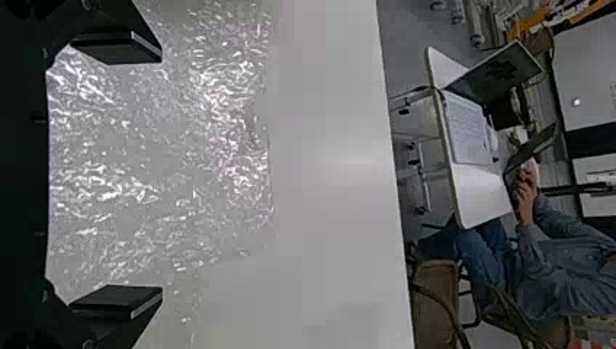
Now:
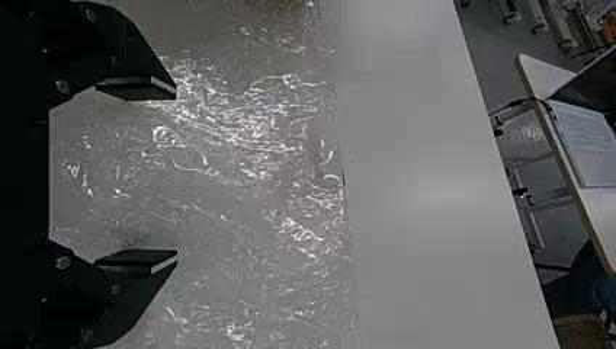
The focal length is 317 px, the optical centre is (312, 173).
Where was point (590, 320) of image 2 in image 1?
[449, 264]
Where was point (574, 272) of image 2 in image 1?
[445, 230]
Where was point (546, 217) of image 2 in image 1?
[437, 186]
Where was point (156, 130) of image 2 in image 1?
[133, 91]
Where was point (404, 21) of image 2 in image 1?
[332, 14]
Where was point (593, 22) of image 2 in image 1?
[500, 22]
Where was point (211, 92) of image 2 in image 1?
[175, 64]
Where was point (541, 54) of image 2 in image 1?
[454, 44]
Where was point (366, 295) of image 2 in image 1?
[279, 222]
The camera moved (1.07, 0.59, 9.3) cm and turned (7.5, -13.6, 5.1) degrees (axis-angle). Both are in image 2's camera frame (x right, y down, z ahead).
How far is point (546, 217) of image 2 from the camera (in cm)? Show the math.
Match in image 1: (437, 186)
Lens distortion: small
Without the rotation = (437, 186) rotated by (-7.5, 13.6, -5.1) degrees = (540, 216)
Disparity in x = 540 - 546 = -6 px, too small to triangulate
Depth ≈ 206.1 cm
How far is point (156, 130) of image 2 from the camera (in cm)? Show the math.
Match in image 1: (133, 91)
Lens distortion: small
Without the rotation = (133, 91) rotated by (-7.5, 13.6, -5.1) degrees = (221, 151)
Disparity in x = 221 - 156 = 65 px
Pixels from centre = 221 - 312 = -91 px
Depth = (focal length · move right - pixels from centre · move ahead) / disparity = (317 · 1.07 - (-91) · 9.3) / 65 = (339.19 - (-846.3)) / 65 = 1185.49 / 65 = 18.2 cm
